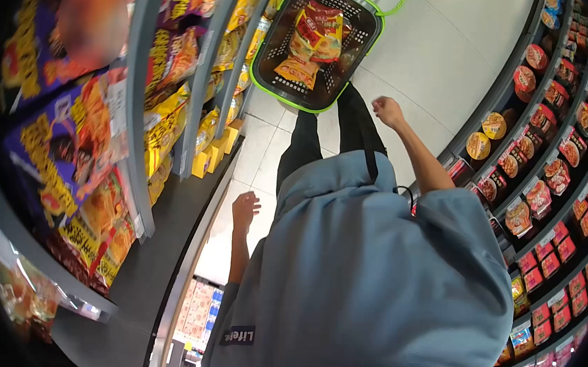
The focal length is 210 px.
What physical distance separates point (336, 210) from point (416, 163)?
0.241 m

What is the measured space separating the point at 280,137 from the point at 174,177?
78.1 centimetres

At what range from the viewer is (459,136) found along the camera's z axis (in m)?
1.184

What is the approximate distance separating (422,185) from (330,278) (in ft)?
1.068

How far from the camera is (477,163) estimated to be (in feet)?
3.676

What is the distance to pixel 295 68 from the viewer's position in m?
0.947

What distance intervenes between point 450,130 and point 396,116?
113.9cm

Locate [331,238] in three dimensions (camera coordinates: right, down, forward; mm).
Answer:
(52, 77, 290)

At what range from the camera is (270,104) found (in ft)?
4.224

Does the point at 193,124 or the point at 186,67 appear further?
the point at 193,124

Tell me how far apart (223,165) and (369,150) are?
915 mm

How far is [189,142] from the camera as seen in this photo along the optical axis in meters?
0.676

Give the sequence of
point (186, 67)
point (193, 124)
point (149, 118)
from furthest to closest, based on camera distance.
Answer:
point (193, 124)
point (186, 67)
point (149, 118)

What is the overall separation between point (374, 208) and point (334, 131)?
3.519 ft

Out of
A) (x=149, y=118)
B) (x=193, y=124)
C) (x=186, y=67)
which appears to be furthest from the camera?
(x=193, y=124)

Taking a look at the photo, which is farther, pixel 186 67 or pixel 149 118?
pixel 186 67

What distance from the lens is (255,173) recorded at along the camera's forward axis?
1698 millimetres

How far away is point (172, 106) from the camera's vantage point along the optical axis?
1.416ft

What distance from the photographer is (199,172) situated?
3.296 ft

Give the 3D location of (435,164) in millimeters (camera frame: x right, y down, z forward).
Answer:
(304, -38, 388)

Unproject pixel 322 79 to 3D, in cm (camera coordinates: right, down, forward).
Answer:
(14.4, -52.8, 99.0)

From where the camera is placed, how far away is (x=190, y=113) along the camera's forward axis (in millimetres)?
577
